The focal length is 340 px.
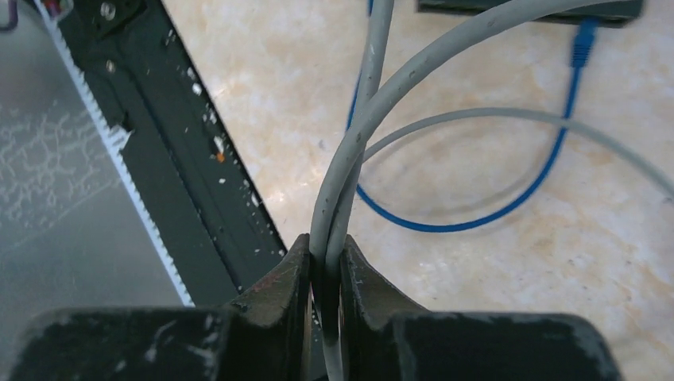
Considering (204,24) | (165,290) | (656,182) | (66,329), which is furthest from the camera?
(165,290)

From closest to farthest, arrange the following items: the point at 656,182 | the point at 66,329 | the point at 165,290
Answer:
the point at 66,329, the point at 656,182, the point at 165,290

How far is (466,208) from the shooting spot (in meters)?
0.30

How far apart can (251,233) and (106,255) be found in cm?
17.5

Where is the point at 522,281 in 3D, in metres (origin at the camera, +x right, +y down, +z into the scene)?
(0.159, 0.076, 0.293)

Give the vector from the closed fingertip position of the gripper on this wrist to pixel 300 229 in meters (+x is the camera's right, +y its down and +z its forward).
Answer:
(-0.032, 0.015, 0.184)

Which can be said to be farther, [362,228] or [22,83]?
[22,83]

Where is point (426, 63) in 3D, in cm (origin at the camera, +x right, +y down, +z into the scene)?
(2.6, -3.8, 10.0)

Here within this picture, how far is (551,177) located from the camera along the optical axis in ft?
0.93

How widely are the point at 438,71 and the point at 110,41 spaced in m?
0.33

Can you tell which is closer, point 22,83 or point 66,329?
point 66,329

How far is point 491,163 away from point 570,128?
0.07 metres

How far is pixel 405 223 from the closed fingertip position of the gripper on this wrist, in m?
0.16

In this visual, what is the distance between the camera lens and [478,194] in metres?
0.29

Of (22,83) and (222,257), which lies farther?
(22,83)

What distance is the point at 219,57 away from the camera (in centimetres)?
33.6

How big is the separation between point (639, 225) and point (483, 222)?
11.8 centimetres

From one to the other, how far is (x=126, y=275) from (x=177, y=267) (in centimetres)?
6.6

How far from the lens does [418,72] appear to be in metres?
0.10

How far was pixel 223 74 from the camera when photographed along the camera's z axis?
1.103 ft

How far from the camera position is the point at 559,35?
10.70 inches

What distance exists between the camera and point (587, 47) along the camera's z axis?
25.6 centimetres

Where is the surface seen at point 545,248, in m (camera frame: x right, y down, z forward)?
(0.176, 0.047, 0.287)

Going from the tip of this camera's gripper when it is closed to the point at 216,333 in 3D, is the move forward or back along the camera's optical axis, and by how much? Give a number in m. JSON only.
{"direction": "back", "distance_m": 0.109}

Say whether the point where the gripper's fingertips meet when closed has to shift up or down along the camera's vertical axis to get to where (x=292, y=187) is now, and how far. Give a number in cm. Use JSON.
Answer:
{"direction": "up", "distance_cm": 2.5}

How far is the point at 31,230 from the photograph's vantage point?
0.39 m

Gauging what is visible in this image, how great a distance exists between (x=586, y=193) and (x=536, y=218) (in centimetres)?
4.3
